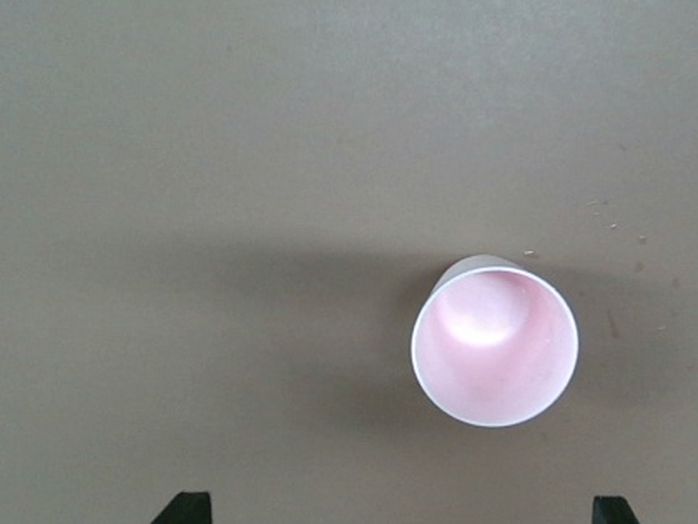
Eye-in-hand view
In the approach direction, what's the distance between the fingertips and the pink cup? Round it.
Close to 21 centimeters.

Before grasping the pink cup, should you move the gripper right?
Yes

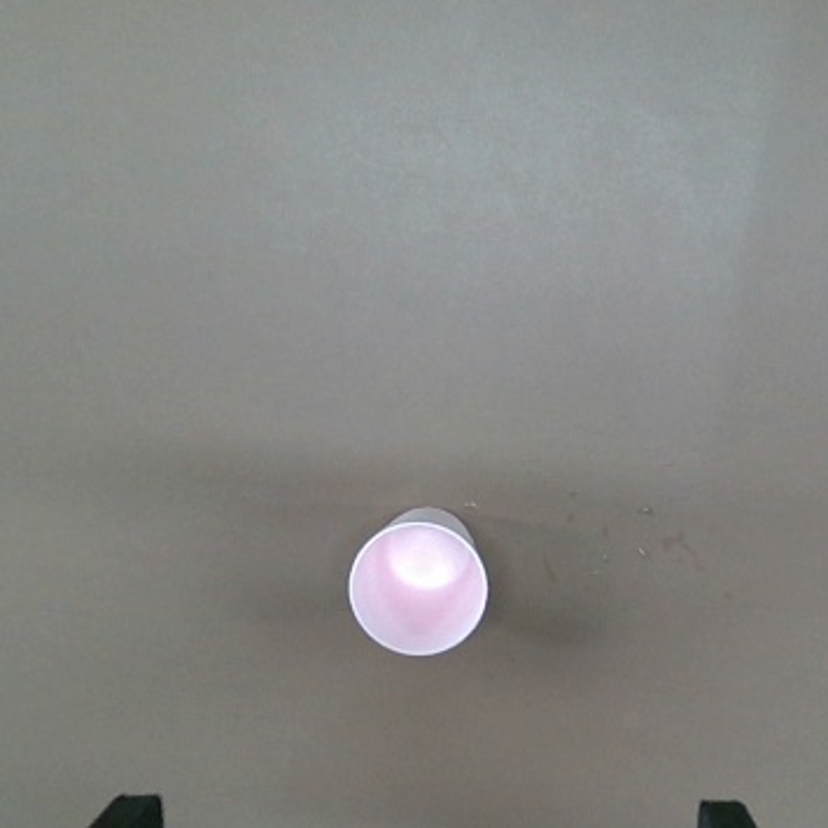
In the approach direction, what's the distance between the fingertips and the pink cup? Round it.
Close to 41 centimeters.

Before grasping the pink cup, should you move the gripper right?
No

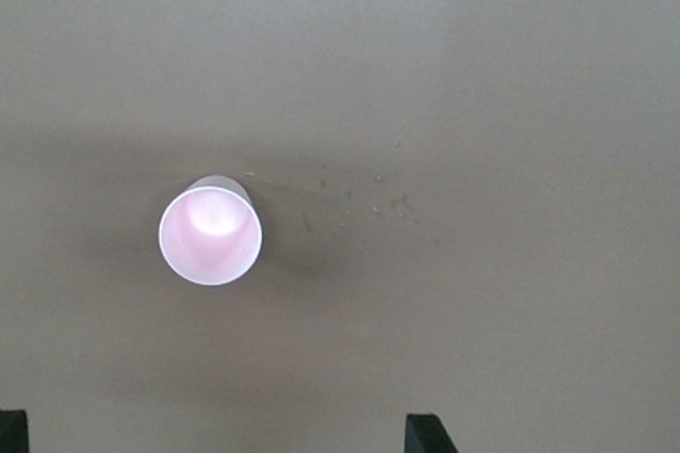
In the approach direction, what's the distance between the fingertips and the pink cup? Round it.
Close to 39 centimeters.

Before grasping the pink cup, should you move the gripper right?
No

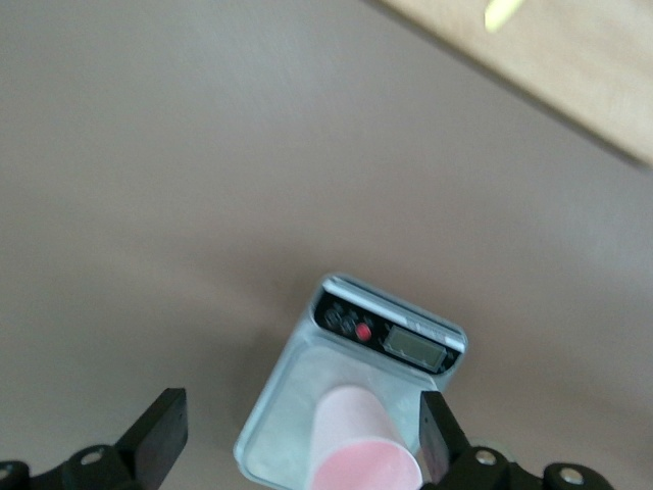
In the approach direction, what's the distance between the fingertips and the pink cup? Round it.
Close to 7 centimeters.

Before grasping the pink cup, should you move the gripper right?
Yes

